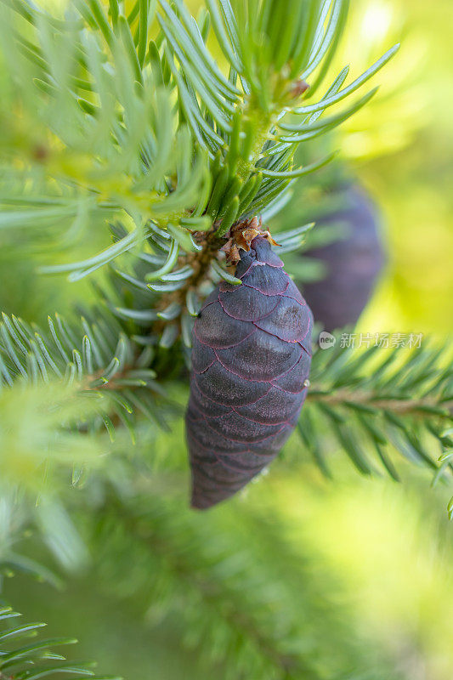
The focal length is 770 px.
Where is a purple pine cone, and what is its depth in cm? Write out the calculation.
Position in the image: (245, 375)
Endpoints: (217, 502), (268, 242)
Size in the image = √((268 − 217)² + (502 − 242)²) = 265 px
Actual size ≈ 4.3 cm
Depth = focal length × actual size / size in the image = 770 × 4.3 / 265 = 12.5 cm
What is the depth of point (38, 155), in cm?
9.6
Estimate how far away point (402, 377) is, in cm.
16.0
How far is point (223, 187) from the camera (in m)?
0.120
